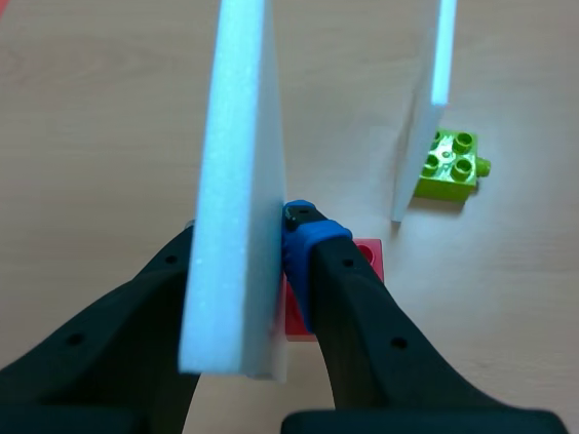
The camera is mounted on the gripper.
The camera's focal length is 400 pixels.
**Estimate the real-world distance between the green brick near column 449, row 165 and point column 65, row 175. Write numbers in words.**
two hundred thirty-four millimetres

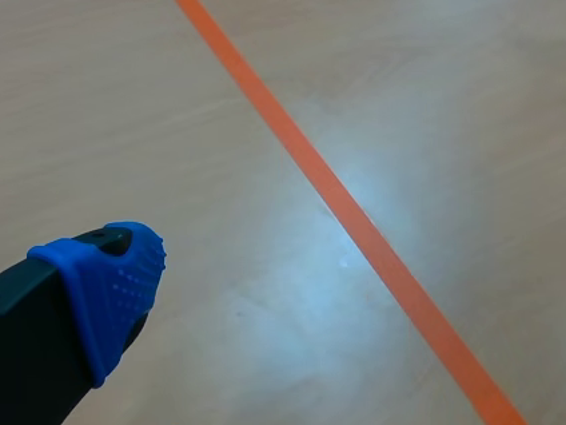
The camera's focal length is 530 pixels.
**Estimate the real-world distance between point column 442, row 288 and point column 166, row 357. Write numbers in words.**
one hundred seventy-six millimetres

